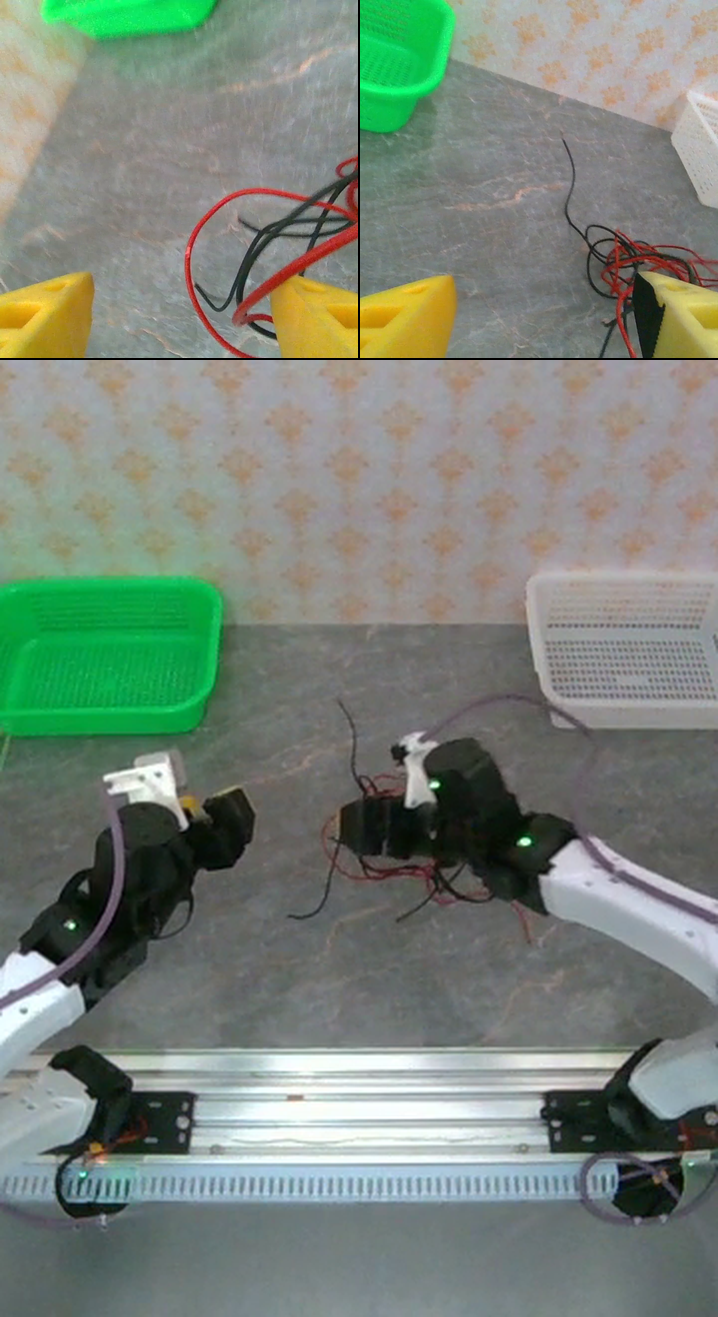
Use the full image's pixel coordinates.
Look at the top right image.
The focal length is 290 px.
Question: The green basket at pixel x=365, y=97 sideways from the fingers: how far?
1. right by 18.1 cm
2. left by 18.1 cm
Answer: 2

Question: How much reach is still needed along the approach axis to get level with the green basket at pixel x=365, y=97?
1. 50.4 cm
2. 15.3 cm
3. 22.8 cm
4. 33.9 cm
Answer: 3

